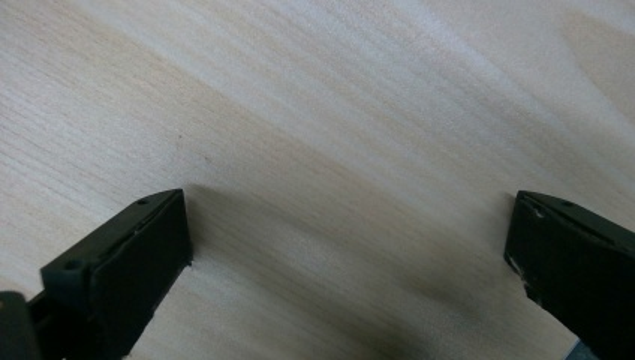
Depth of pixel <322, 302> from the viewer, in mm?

I'd say 98 mm.

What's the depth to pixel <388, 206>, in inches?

About 3.7 in from the camera.

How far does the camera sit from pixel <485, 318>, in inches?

Somewhere near 3.8 in.

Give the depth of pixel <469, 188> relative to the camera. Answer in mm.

94 mm.

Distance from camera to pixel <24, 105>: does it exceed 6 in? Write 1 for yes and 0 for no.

0

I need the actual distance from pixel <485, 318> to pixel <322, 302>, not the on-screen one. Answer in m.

~0.050 m

